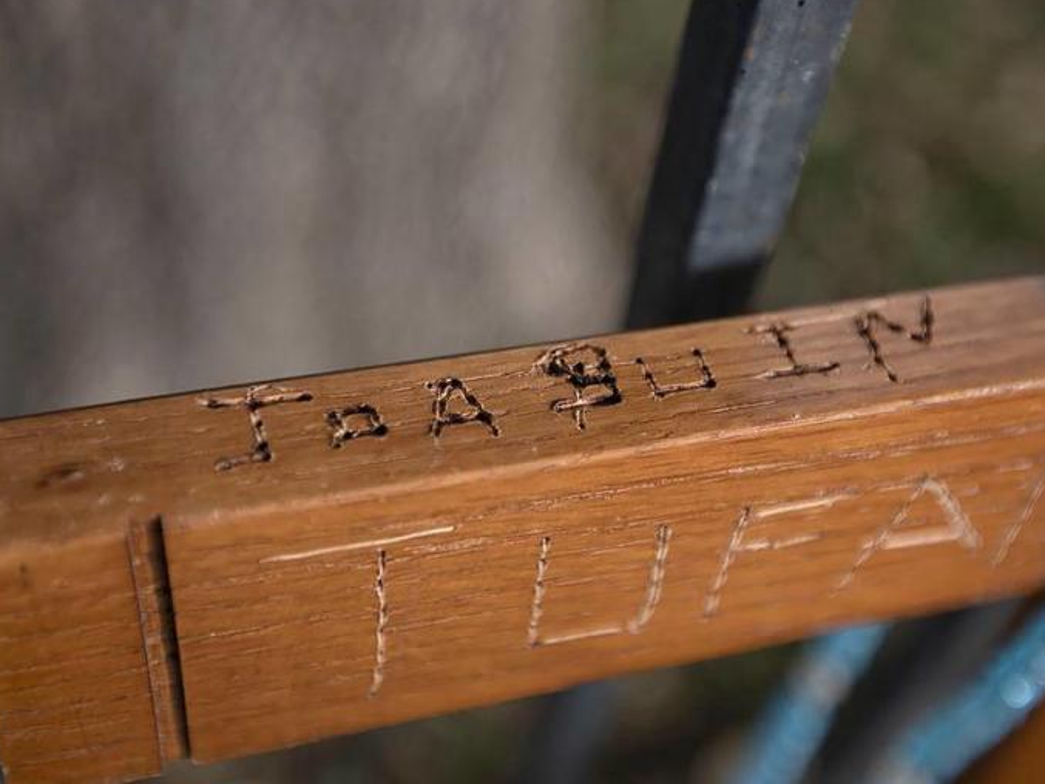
<question>depth of the spot at (443, 486)
No need to be exact. Tell me briefly.</question>
<answer>About 23 cm.</answer>
<question>depth of the carved letter at (378, 585)
No need to be exact. Tell me briefly.</question>
<answer>About 24 cm.</answer>
<question>depth of the carved name "joaquin"
No need to be exact. Tell me briefly.</question>
<answer>About 24 cm.</answer>
<question>depth of the spot at (774, 28)
No need to be exact. Tell me briefly.</question>
<answer>About 25 cm.</answer>
<question>depth of the spot at (735, 127)
No need to be exact. Tell me briefly.</question>
<answer>About 26 cm.</answer>
<question>depth of the spot at (358, 460)
No need to be exact. Tell me briefly.</question>
<answer>About 23 cm.</answer>
<question>Not the pixel distance, the real one: how far is the carved name "joaquin" at (564, 371) from the carved letter at (378, 585)? No need to be exact. Tell me briefly.</question>
<answer>It comes to 4 cm.</answer>
